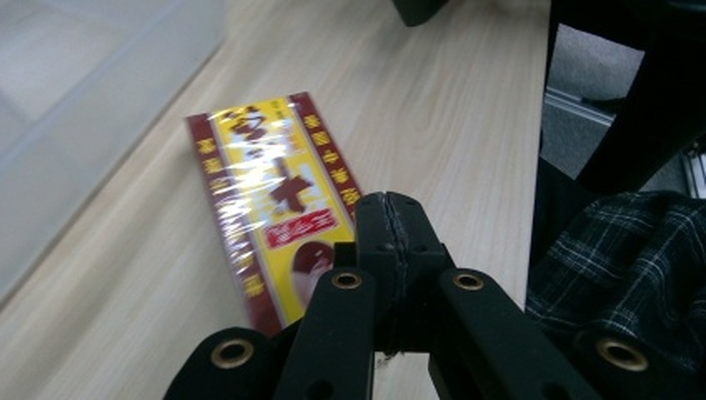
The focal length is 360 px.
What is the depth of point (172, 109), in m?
0.191
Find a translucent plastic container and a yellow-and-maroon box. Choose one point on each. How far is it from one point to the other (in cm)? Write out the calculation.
Translucent plastic container: at (107, 95), depth ~ 13.9 cm
Yellow-and-maroon box: at (283, 189), depth ~ 14.7 cm
Gap across the image ~ 7.6 cm
Depth gap = 14.7 - 13.9 = 0.8 cm
Distance = sqrt(gap across the image**2 + depth gap**2) = sqrt(7.6**2 + 0.8**2) = 7.6 cm
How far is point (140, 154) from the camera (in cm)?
17.4
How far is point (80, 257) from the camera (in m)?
0.145
